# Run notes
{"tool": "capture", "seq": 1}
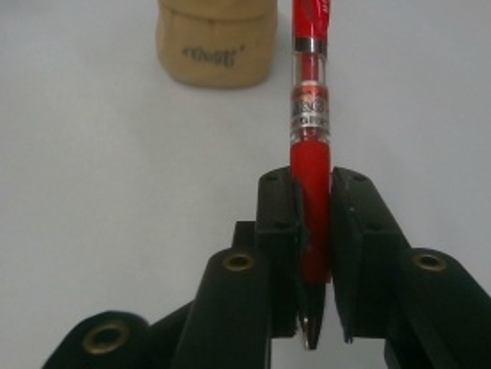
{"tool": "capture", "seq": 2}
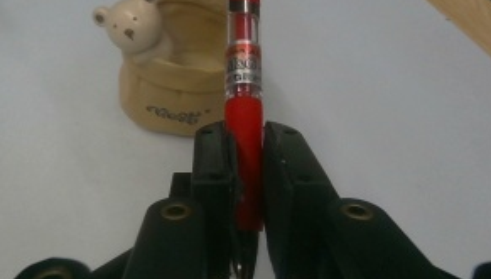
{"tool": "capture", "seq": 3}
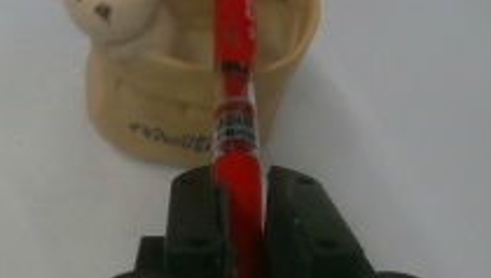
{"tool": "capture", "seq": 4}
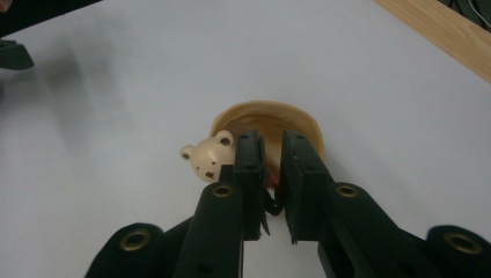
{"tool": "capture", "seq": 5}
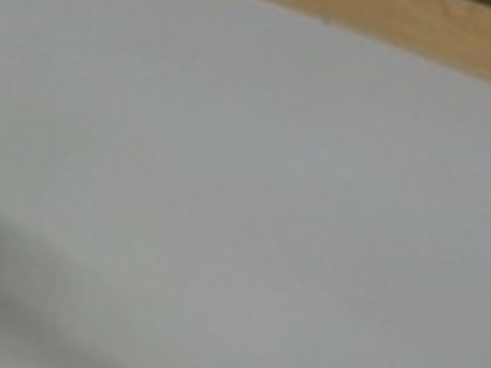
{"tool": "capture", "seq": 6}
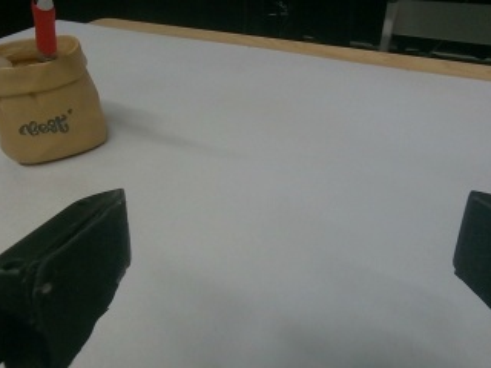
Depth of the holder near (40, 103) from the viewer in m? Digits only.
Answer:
0.241
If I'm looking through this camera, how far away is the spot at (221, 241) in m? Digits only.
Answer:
0.201
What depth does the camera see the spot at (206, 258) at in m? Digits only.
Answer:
0.193
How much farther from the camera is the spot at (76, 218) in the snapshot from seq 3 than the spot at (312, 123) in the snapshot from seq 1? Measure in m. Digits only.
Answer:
0.104
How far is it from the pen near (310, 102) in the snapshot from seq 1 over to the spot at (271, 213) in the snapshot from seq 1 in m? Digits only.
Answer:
0.038
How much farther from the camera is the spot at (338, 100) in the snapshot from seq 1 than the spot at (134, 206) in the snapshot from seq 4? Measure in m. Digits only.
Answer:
0.042
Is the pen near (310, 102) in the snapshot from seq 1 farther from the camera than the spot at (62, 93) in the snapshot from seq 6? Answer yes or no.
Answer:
No
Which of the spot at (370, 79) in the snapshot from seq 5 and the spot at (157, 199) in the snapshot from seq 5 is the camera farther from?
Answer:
spot at (370, 79) in the snapshot from seq 5
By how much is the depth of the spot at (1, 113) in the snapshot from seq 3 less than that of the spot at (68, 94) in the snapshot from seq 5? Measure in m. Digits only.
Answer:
0.144
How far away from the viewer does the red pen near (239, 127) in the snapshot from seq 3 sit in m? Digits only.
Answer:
0.109
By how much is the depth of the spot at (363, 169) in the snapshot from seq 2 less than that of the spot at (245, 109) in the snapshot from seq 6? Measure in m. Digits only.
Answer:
0.050
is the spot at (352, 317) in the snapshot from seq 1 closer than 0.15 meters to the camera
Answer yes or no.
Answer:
Yes
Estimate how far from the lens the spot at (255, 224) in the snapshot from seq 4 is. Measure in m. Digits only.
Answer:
0.082
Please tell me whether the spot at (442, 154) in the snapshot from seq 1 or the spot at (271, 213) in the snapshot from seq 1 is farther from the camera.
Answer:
spot at (442, 154) in the snapshot from seq 1
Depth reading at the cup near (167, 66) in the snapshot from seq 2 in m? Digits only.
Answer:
0.186
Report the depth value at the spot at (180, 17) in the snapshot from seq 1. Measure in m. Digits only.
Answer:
0.224
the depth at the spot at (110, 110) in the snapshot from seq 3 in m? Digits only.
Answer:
0.190
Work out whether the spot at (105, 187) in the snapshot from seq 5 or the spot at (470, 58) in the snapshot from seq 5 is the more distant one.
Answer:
spot at (470, 58) in the snapshot from seq 5
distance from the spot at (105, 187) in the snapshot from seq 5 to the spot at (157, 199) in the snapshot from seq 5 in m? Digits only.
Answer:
0.022
